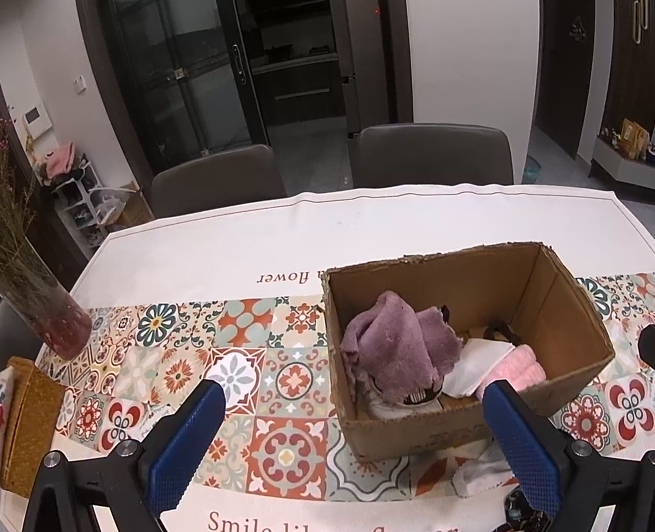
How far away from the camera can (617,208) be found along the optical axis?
521 mm

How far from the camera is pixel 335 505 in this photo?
0.852 feet

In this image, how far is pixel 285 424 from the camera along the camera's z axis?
1.110 ft

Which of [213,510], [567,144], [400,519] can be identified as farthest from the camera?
[567,144]

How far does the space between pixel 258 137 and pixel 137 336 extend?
1307 millimetres

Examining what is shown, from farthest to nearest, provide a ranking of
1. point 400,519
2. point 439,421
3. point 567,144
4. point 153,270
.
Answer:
point 567,144, point 153,270, point 400,519, point 439,421

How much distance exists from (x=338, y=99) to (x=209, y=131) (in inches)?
78.20

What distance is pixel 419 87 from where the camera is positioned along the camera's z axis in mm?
1181

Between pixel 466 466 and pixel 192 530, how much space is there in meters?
0.325

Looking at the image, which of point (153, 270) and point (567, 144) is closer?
point (153, 270)

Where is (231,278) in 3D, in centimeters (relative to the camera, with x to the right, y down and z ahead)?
(-17.2, 2.0, 54.5)

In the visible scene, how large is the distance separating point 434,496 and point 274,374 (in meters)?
0.248

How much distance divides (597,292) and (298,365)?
0.493 metres

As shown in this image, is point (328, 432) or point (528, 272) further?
point (328, 432)

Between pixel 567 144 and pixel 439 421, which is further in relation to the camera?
pixel 567 144

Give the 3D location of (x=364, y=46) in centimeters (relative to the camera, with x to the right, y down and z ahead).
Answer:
(15.1, -106.6, 123.4)

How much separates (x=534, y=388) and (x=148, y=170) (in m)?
2.055

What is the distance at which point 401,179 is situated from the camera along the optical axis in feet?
2.263

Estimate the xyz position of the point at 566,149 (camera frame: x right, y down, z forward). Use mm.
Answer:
(2297, -1231, 2275)

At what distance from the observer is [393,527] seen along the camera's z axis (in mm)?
231

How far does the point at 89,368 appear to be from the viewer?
44.9cm

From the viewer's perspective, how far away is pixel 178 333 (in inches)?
18.64

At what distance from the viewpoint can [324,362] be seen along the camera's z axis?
392 millimetres
